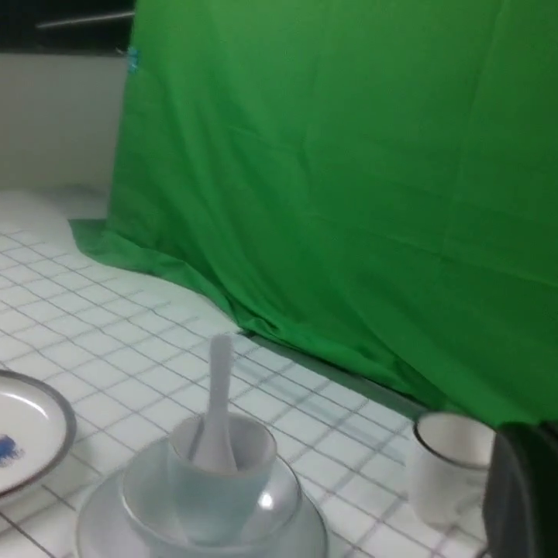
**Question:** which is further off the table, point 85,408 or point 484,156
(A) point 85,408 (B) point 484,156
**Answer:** (B) point 484,156

